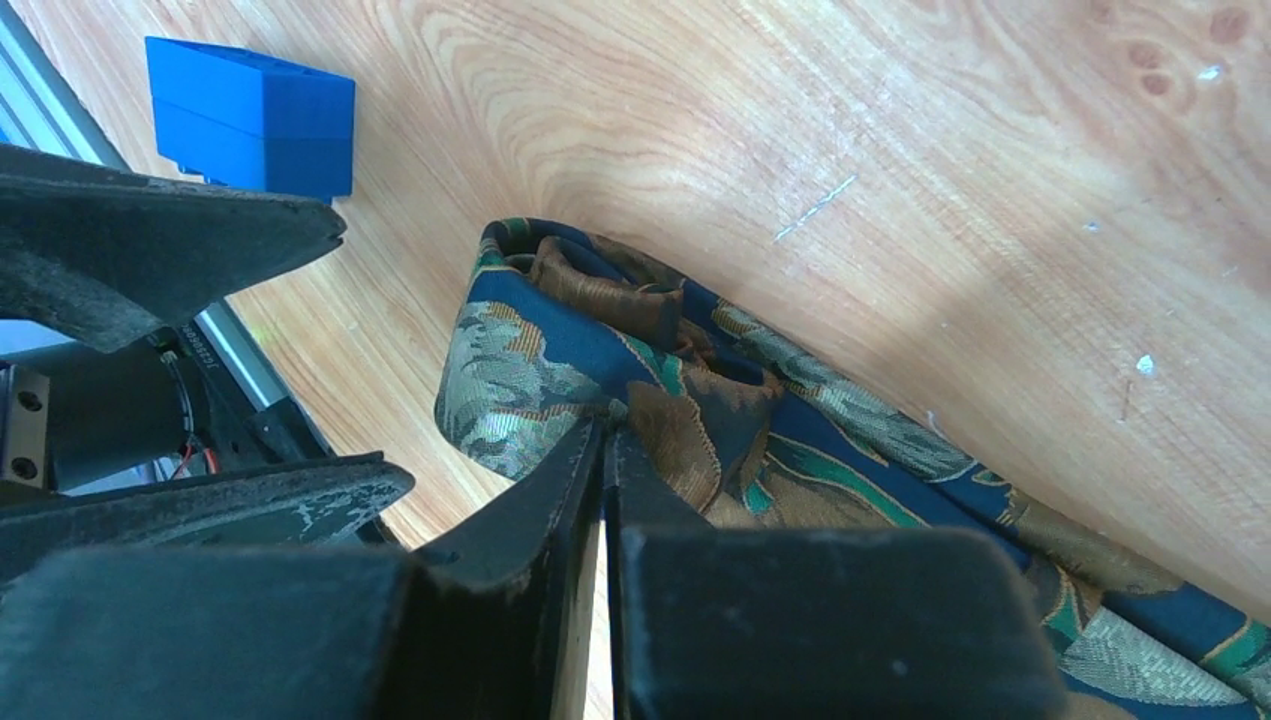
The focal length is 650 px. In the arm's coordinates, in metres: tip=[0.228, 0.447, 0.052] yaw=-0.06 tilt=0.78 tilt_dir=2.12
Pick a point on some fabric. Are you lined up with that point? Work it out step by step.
Fabric: at (594, 336)
Spot straight below the gripper: (671, 392)
Gap right in the image ≈ 0.003 m
Gap up in the image ≈ 0.025 m
Image right, in the arm's axes = (cos(yaw), sin(yaw)) = (cos(-0.06), sin(-0.06)) = (0.998, -0.060)
Image up, in the arm's axes = (-sin(yaw), cos(yaw)) = (0.060, 0.998)
Move = gap right × image right + gap up × image up = 0.003 × (0.998, -0.060) + 0.025 × (0.060, 0.998) = (0.004, 0.025) m
Goal = tip + move = (0.228, 0.447) + (0.004, 0.025) = (0.232, 0.472) m
Length of the move = √(0.004² + 0.025²) = 0.025 m
Lined up (within 0.02 m)? 0.025 ≥ 0.02, so no
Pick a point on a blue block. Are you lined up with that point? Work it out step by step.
Blue block: at (245, 161)
Spot straight below the gripper: (671, 392)
Gap right in the image ≈ -0.133 m
Gap up in the image ≈ 0.064 m
Image right, in the arm's axes = (cos(yaw), sin(yaw)) = (cos(-0.06), sin(-0.06)) = (0.998, -0.060)
Image up, in the arm's axes = (-sin(yaw), cos(yaw)) = (0.060, 0.998)
Move = gap right × image right + gap up × image up = -0.133 × (0.998, -0.060) + 0.064 × (0.060, 0.998) = (-0.129, 0.072) m
Goal = tip + move = (0.228, 0.447) + (-0.129, 0.072) = (0.099, 0.519) m
Length of the move = √((-0.129)² + 0.072²) = 0.148 m
Lined up (within 0.02 m)? 0.148 ≥ 0.02, so no
